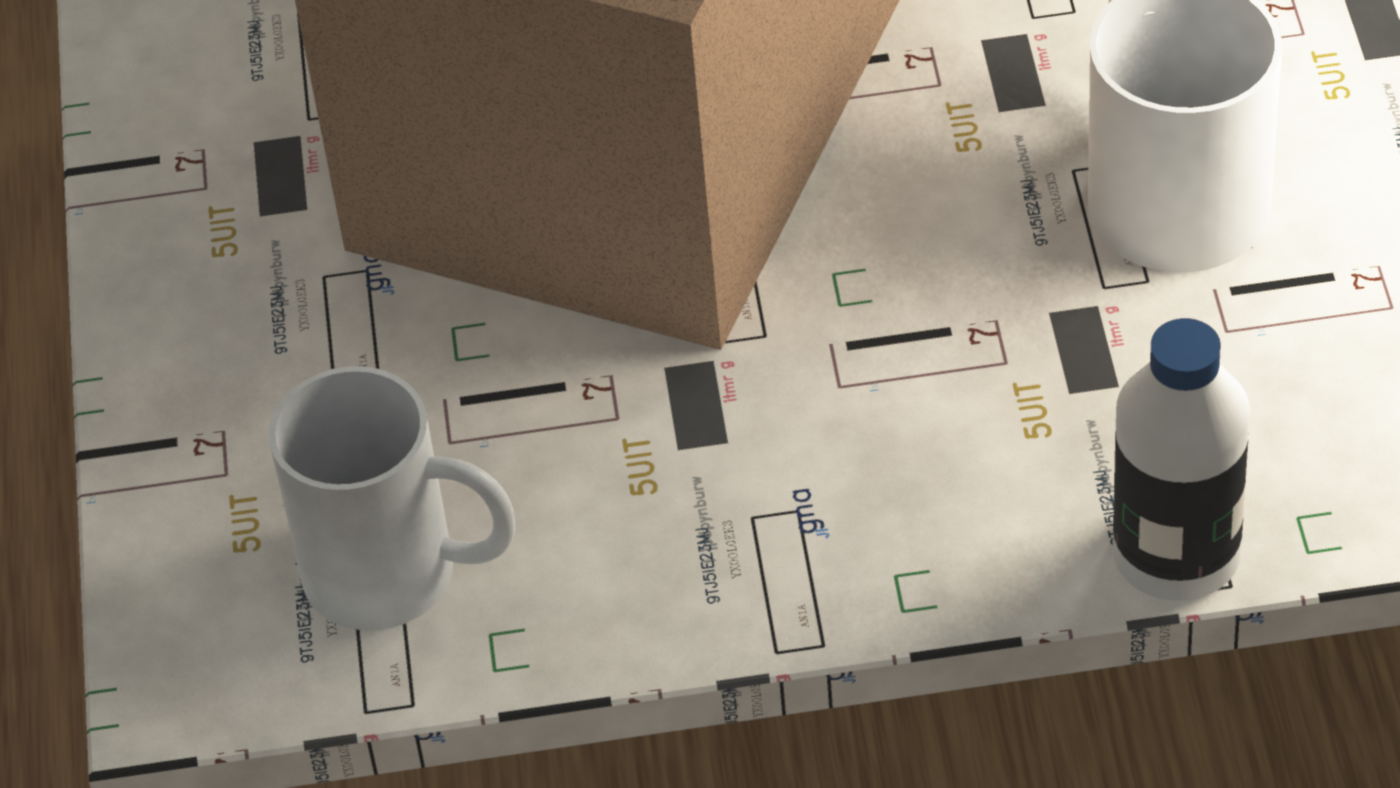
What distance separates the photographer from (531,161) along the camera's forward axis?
1873 mm

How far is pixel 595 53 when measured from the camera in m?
1.797

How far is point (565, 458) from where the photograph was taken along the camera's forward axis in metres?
1.890

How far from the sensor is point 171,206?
6.594 ft

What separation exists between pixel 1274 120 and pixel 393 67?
415 millimetres

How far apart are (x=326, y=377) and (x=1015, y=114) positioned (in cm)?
41.2

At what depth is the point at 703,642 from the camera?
1817 millimetres

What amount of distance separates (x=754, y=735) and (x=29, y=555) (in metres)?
0.574

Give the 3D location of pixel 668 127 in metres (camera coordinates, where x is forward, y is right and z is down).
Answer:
(1.816, -0.014, -0.120)

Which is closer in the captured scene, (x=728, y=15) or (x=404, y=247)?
(x=728, y=15)

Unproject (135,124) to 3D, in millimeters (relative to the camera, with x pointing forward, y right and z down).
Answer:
(2048, -287, -137)

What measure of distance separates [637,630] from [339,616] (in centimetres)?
13.6

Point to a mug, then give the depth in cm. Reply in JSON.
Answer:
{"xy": [384, 520], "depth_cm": 177.6}

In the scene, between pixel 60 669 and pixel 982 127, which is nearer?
pixel 982 127

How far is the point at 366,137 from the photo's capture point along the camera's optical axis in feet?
6.258

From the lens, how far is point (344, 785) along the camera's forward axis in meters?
2.866

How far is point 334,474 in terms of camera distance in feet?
6.055

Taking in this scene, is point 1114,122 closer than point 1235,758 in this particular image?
Yes
